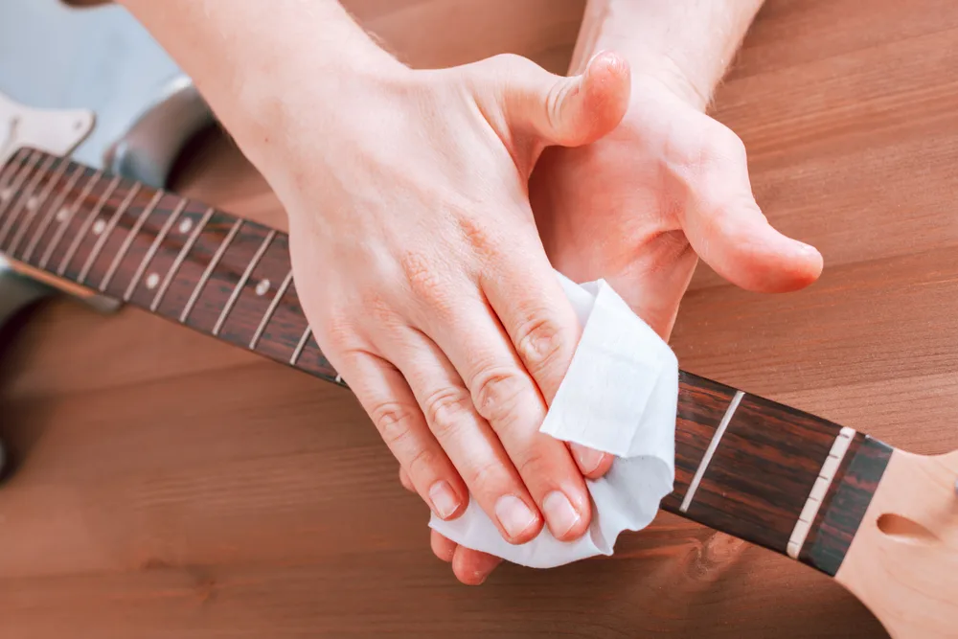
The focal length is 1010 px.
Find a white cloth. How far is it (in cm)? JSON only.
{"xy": [604, 422], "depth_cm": 31.5}
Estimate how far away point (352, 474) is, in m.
0.43
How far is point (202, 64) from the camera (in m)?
0.45
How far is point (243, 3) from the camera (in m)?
0.43
